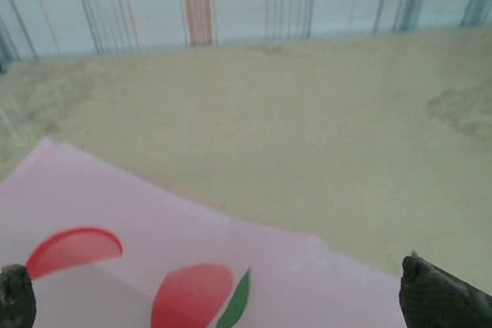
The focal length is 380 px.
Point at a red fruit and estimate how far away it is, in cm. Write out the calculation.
Pixel: (192, 293)
Edges: (160, 286), (211, 320)
Apparent size = √((211 − 160)² + (320 − 286)²) = 61 px
Real size ≈ 4.0 cm
Distance from the camera = focal length × real size / apparent size = 380 × 4.0 / 61 = 24.9 cm
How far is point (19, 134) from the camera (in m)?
0.376
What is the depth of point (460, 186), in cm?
28.5
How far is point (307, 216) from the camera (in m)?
0.278
